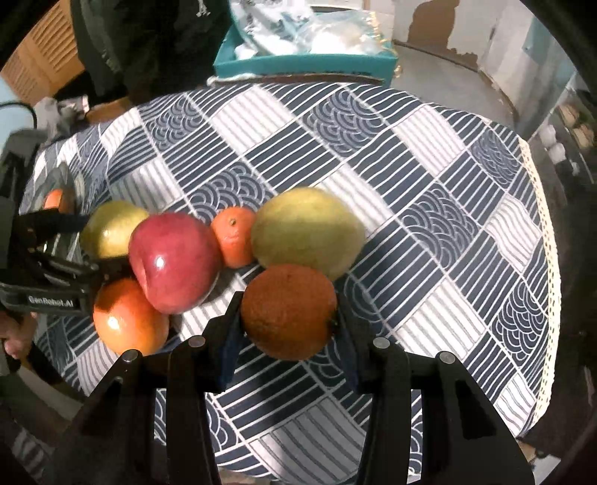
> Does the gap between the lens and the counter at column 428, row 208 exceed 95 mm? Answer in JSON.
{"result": true}
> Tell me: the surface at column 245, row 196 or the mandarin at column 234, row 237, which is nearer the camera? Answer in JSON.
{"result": "mandarin at column 234, row 237"}
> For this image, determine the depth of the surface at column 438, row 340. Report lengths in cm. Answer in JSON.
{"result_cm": 15.4}
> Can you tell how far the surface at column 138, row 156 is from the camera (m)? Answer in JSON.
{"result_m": 0.229}
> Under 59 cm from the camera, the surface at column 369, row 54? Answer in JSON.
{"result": true}
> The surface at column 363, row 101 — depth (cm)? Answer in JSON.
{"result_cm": 21.8}
